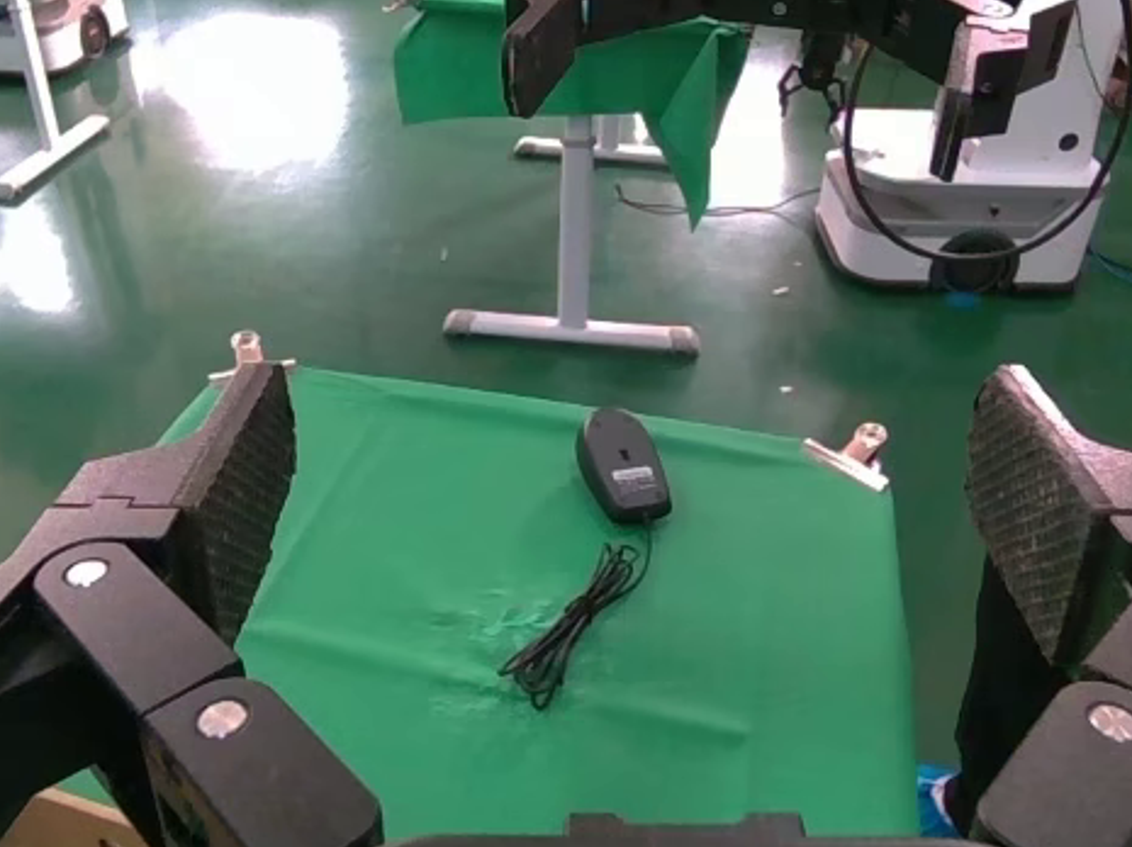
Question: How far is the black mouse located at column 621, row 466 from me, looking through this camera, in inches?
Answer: The depth is 32.8 in.

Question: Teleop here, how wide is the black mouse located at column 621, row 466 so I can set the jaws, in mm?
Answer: Around 64 mm across.

